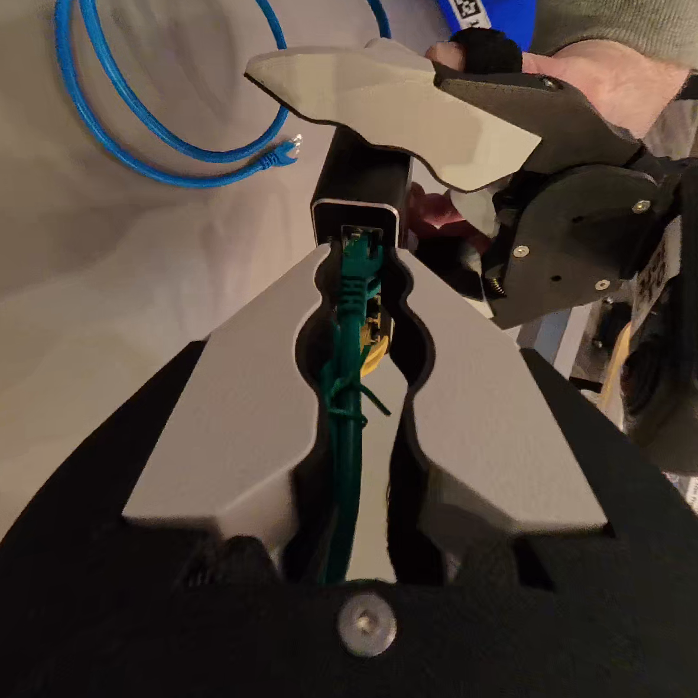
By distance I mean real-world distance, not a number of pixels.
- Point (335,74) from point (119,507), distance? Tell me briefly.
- Estimated: 122 millimetres.
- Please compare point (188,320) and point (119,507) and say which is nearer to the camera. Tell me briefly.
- Point (119,507), it seems.
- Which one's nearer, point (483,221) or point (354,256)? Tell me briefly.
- Point (354,256) is closest.
